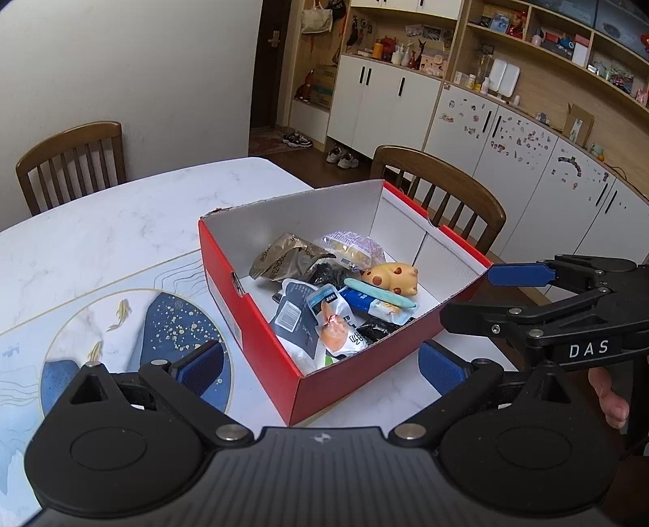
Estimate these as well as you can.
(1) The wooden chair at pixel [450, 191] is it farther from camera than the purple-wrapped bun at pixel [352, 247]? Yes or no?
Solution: Yes.
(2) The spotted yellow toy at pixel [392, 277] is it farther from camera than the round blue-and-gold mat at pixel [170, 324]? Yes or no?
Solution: Yes.
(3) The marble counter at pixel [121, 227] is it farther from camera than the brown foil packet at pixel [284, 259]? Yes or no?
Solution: Yes.
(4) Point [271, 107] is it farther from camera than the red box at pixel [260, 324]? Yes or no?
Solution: Yes.
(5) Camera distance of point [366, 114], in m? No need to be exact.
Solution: ~2.17 m.
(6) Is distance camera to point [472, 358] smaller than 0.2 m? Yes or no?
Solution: No.
